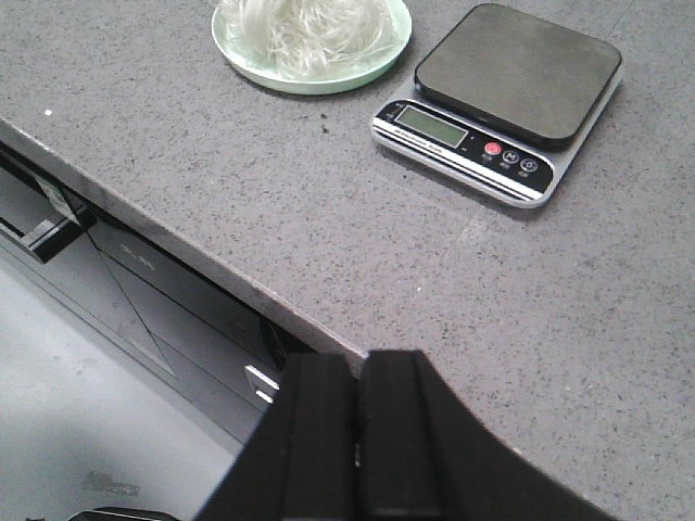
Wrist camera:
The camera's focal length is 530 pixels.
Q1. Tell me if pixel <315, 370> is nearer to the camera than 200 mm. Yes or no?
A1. yes

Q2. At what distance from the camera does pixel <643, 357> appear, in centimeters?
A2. 33.2

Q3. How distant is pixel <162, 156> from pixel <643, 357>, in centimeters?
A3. 36.7

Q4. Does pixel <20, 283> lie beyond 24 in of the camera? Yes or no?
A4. yes

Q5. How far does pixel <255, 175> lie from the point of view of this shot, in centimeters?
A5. 41.3

